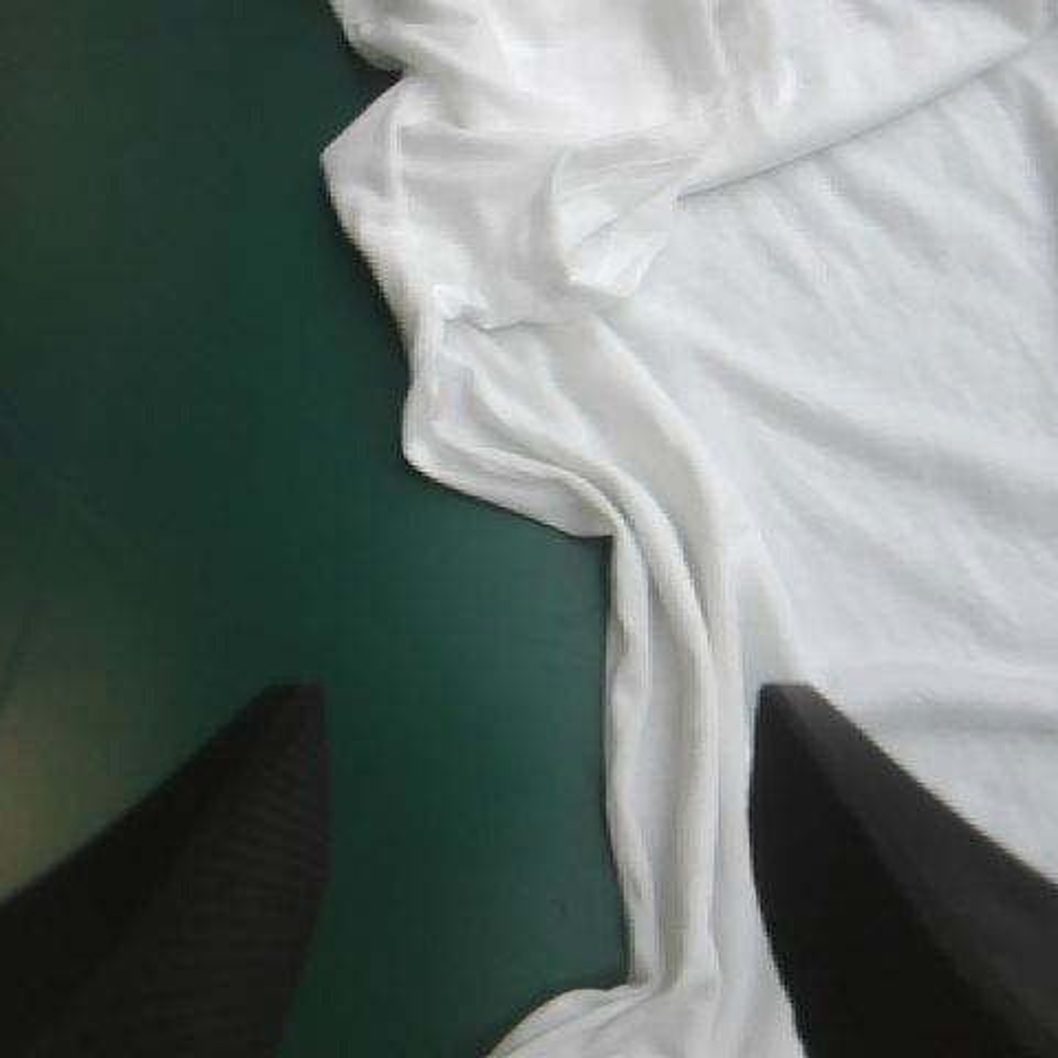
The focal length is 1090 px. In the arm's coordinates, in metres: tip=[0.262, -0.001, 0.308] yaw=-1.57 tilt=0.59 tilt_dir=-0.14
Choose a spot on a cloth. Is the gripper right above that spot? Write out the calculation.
Cloth: at (814, 298)
Spot straight below the gripper: (479, 732)
Error right in the image ≈ 0.123 m
Error up in the image ≈ 0.151 m
Image right, in the arm's axes = (cos(yaw), sin(yaw)) = (cos(-1.57), sin(-1.57)) = (0.001, -1.000)
Image up, in the arm's axes = (-sin(yaw), cos(yaw)) = (1.000, 0.001)
Move = error right × image right + error up × image up = 0.123 × (0.001, -1.000) + 0.151 × (1.000, 0.001) = (0.151, -0.123) m
New position = tip + move = (0.262, -0.001) + (0.151, -0.123) = (0.413, -0.124) m
Length of the move = √(0.151² + (-0.123)²) = 0.195 m
Lined up (within 0.02 m)? 0.195 ≥ 0.02, so no
